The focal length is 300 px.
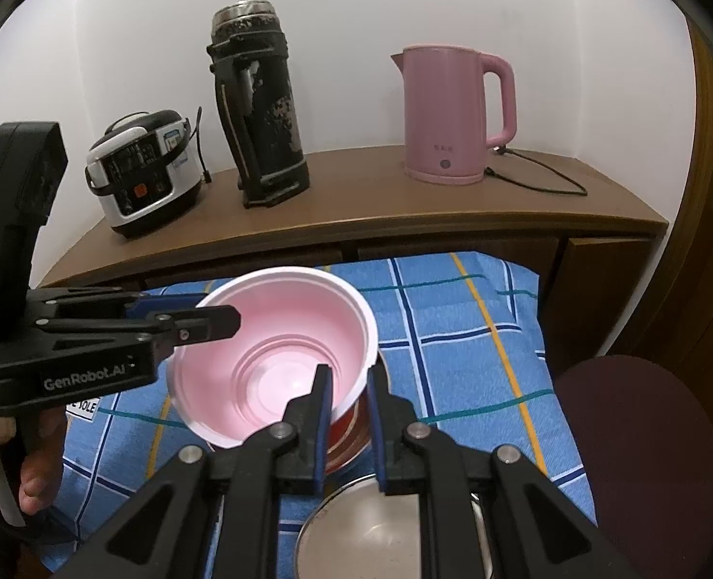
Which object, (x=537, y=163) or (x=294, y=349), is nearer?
(x=294, y=349)

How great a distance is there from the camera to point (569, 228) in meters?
0.368

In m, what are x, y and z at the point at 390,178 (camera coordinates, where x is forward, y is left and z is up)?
(0.465, -0.058, 0.184)

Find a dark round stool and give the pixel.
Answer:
[643,451]

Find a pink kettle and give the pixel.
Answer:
(451, 115)

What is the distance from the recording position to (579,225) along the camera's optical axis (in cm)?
36.5

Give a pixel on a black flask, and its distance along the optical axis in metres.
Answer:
(263, 110), 0.342 metres

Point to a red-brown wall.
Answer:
(350,432)

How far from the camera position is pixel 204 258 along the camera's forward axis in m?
0.372

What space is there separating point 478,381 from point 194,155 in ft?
1.921

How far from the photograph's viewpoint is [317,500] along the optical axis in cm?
16.2

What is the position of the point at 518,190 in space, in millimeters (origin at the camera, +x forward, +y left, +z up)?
(417, -269, 167)

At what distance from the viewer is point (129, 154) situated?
0.330 m

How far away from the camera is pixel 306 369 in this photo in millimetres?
192

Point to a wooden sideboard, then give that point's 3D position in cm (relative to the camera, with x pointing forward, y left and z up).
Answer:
(355,216), at (36.4, 0.2, 9.2)

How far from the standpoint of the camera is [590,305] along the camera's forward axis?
1.551ft

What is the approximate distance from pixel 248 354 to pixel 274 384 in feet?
0.089

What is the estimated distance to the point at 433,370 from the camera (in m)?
0.238

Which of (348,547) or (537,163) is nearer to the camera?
(348,547)

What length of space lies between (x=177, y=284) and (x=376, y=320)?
292 millimetres

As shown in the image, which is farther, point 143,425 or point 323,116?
point 323,116

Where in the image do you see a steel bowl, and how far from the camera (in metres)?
(369, 543), 0.135 metres

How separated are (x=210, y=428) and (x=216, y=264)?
0.309 meters
